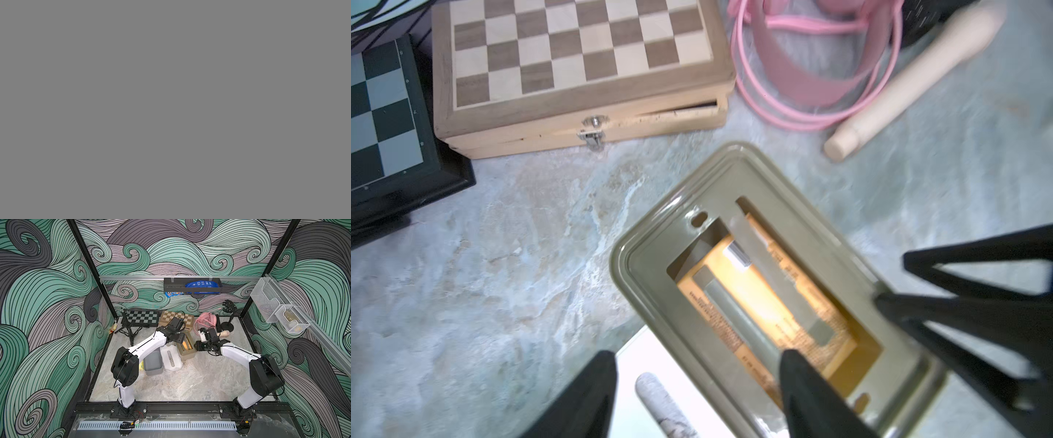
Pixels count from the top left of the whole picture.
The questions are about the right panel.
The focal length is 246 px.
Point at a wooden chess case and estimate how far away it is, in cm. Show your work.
Pixel: (578, 57)
Opposite edges: (433, 79), (734, 75)
Size in pixels = sqrt((734 - 433)^2 + (79 - 75)^2) = 301 px
Actual size: about 28.8 cm
Distance = focal length * actual size / size in pixels = 246 * 28.8 / 301 = 23.5 cm
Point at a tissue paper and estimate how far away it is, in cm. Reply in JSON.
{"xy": [754, 296], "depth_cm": 16.2}
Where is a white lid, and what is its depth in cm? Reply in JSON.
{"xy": [627, 356], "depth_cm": 23.5}
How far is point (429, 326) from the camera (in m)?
0.241
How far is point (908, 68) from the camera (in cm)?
25.9
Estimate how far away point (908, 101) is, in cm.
25.4
